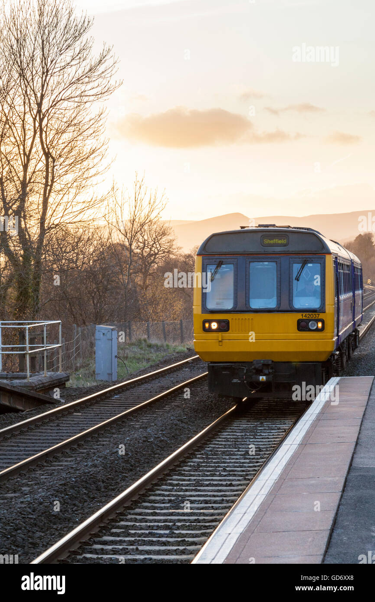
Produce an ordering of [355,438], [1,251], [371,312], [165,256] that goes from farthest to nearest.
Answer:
[371,312] > [165,256] > [1,251] > [355,438]

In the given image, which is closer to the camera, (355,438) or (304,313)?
(355,438)

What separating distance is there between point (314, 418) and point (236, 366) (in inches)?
86.9

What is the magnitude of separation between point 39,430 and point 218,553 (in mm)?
7339

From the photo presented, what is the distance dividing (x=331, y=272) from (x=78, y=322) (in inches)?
809

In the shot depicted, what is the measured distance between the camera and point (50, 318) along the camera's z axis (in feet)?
93.8

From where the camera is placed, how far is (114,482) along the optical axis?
8.05 metres

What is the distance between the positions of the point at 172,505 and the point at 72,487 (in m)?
1.27

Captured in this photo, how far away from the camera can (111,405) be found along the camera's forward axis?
13906mm

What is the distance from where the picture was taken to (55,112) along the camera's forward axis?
26469 millimetres

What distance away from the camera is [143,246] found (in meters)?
37.7

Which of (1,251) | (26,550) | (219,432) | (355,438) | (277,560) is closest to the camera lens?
(277,560)

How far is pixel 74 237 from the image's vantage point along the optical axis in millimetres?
25547

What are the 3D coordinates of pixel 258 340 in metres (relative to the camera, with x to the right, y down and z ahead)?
(1.25, 0.70, 11.72)

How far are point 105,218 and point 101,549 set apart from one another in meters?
22.0

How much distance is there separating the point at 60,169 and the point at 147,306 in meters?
12.4

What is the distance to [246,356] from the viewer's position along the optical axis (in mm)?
11859

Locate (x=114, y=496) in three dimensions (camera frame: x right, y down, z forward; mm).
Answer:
(-823, 2195, 7465)

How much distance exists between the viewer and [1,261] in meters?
23.1

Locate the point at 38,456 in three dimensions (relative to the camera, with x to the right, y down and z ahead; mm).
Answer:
(-2045, 2140, 9125)

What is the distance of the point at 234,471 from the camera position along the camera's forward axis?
8313mm

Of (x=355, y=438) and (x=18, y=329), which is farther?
(x=18, y=329)

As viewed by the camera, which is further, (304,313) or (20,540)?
(304,313)
